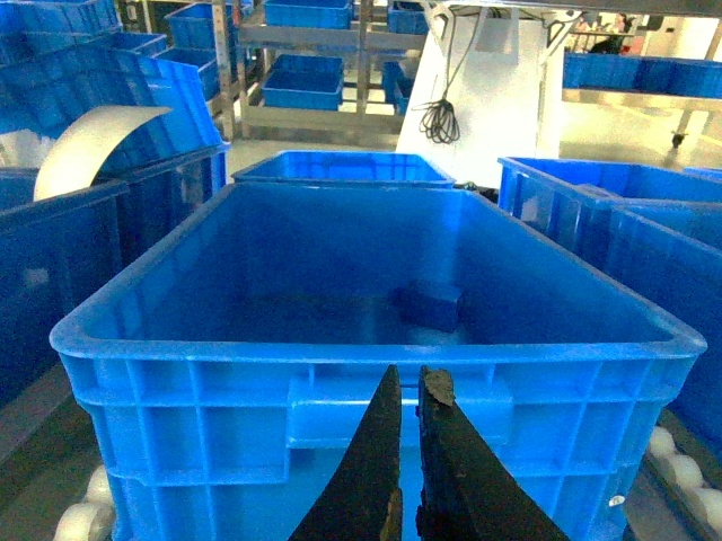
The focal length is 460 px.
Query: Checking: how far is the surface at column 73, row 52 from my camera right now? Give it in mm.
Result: 565 mm.
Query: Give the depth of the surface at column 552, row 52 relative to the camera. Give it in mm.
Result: 1362 mm.
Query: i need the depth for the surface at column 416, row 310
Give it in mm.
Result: 561 mm.
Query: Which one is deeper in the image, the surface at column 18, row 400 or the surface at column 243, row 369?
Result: The surface at column 18, row 400.
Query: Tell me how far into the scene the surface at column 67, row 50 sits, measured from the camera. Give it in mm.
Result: 562 mm.
